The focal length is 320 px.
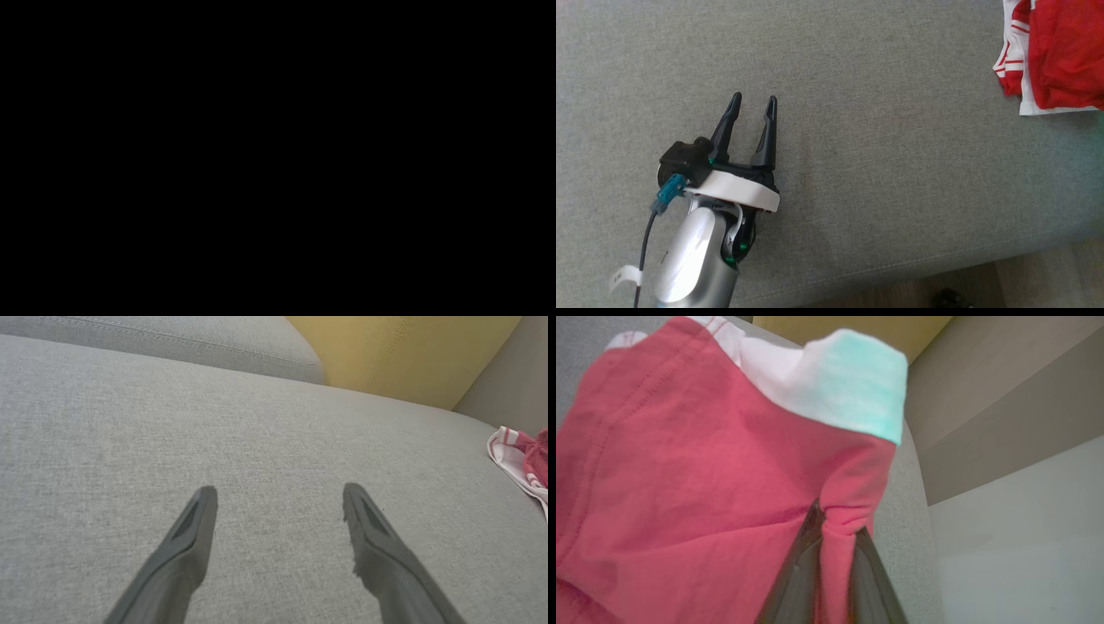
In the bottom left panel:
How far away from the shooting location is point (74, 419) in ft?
0.579

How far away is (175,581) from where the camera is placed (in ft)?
0.237

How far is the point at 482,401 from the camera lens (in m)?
0.701

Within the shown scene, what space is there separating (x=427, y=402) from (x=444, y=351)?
11.5cm

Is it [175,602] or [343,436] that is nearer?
[175,602]

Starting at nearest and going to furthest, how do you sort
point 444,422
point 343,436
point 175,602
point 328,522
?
1. point 175,602
2. point 328,522
3. point 343,436
4. point 444,422

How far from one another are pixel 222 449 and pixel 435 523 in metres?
0.152

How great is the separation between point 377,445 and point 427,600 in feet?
0.750

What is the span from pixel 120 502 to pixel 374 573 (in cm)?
11.4

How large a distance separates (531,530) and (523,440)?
0.400ft

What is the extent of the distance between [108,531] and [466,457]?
1.142ft

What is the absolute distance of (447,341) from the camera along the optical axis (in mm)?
561

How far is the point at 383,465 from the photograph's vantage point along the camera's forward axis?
253mm

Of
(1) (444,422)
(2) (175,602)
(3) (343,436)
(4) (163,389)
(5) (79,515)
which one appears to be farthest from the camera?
(1) (444,422)

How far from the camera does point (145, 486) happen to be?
156 mm

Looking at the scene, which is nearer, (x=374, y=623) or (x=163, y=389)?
(x=374, y=623)

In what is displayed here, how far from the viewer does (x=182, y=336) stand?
1.476ft

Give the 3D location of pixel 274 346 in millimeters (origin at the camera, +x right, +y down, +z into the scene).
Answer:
(-1, -210, 537)

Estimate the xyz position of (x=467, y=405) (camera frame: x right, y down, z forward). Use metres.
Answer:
(0.448, -0.150, 0.729)

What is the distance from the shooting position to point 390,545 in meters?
0.078

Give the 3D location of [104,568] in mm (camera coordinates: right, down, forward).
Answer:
(-64, 37, 121)

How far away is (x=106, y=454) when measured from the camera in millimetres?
164

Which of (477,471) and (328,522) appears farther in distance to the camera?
(477,471)
